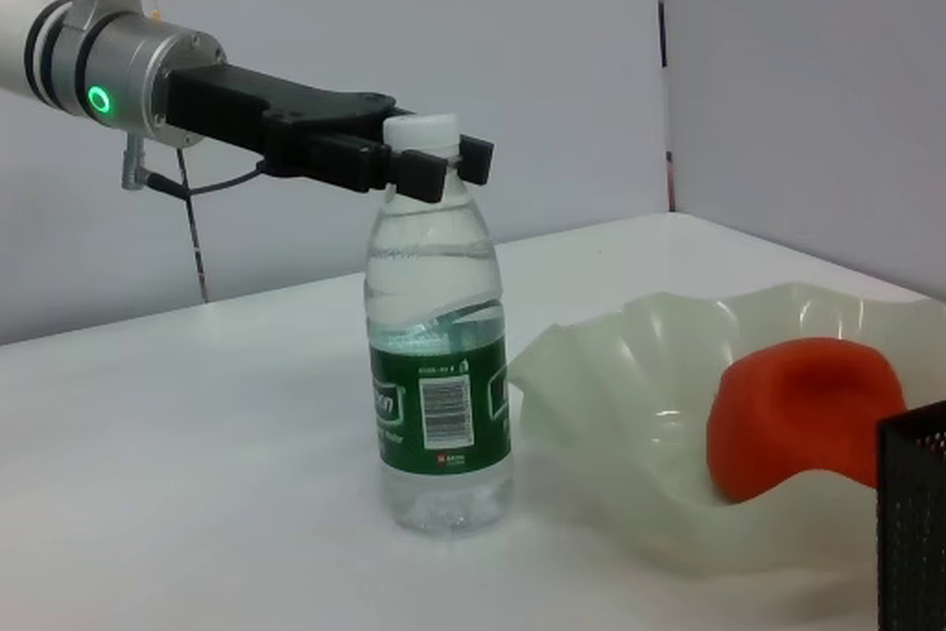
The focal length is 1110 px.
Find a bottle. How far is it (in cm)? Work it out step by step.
Pixel: (432, 283)
Endpoints: (422, 117), (448, 533)
Size in pixels = √((448 - 422)² + (533 - 117)²) = 417 px
Physical size ≈ 17.8 cm
Depth = focal length × physical size / size in pixels = 1110 × 17.8 / 417 = 47.4 cm
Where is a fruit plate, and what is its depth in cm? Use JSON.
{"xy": [620, 386], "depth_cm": 54.9}
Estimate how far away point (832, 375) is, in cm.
46.1
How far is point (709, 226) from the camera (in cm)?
90.8
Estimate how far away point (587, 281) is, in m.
0.810
